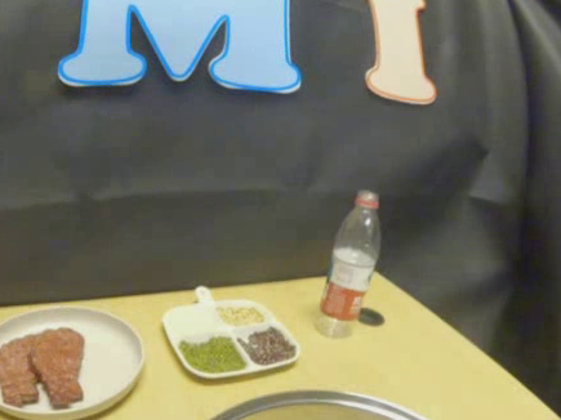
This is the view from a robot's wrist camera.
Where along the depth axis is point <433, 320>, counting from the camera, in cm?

70.7

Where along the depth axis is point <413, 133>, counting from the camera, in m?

0.865

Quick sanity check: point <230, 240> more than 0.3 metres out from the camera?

yes

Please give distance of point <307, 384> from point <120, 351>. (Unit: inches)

9.8

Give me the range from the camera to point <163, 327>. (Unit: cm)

55.4

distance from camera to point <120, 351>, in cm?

46.9

